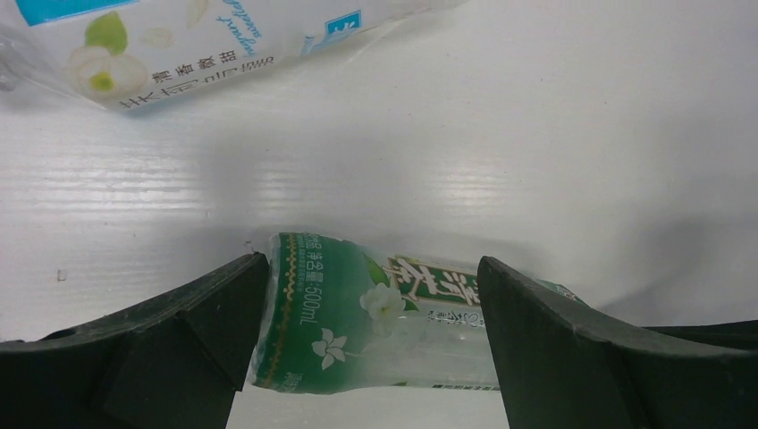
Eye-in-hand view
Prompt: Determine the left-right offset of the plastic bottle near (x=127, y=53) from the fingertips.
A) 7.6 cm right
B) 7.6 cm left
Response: B

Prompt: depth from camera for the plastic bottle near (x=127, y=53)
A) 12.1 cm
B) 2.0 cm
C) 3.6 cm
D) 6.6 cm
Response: A

